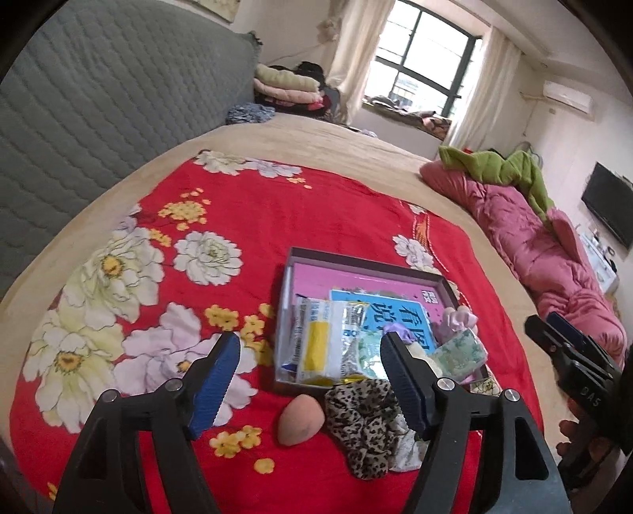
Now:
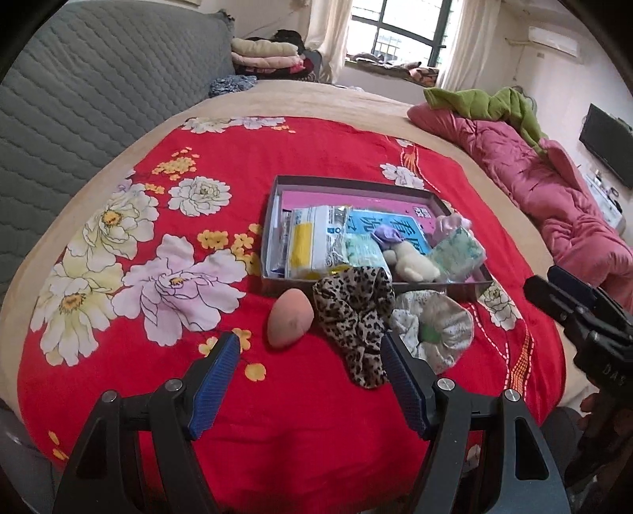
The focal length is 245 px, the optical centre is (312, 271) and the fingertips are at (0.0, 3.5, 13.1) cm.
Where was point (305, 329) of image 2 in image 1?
[314, 433]
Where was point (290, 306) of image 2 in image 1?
[303, 415]
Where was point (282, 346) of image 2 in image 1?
[291, 444]
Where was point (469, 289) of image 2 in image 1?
[466, 386]
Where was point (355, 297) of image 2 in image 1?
[365, 406]
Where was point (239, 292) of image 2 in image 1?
[250, 388]
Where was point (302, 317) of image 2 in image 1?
[314, 425]
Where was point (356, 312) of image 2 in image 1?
[363, 418]
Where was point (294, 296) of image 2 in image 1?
[307, 404]
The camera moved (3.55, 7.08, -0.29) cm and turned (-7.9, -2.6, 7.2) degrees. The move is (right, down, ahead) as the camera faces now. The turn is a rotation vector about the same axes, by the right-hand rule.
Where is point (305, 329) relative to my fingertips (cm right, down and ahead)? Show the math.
Same point in image 1: (314, 433)
Lens distortion: too large to triangulate
Depth by eye: about 21.5 cm
Right of the camera: about -0.7 cm
Down from the camera: about 5.3 cm
Offset = (right, down, depth) - fingertips = (-0.7, 5.3, 21.5) - (0.0, 3.5, 13.1) = (-0.7, 1.8, 8.4) cm
Between the fingers? no
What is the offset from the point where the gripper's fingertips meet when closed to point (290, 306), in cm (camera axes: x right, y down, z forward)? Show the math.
Same point in image 1: (303, 415)
Lens distortion: too large to triangulate
Depth by eye: about 21.3 cm
Right of the camera = (x - centre x) * depth / focal length = (290 - 312) * 21.3 / 245 = -1.9 cm
Down from the camera = (y - centre y) * depth / focal length = (306 - 271) * 21.3 / 245 = 3.0 cm
Offset = (right, down, depth) - fingertips = (-1.9, 3.0, 21.3) - (0.0, 3.5, 13.1) = (-1.9, -0.5, 8.2) cm
Between the fingers? no
